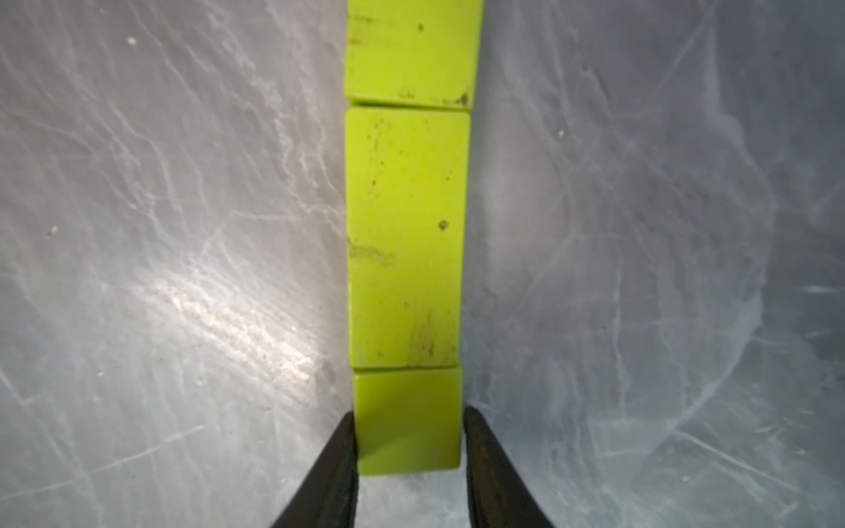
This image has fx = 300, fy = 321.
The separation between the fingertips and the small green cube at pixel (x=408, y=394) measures 0.021 m.
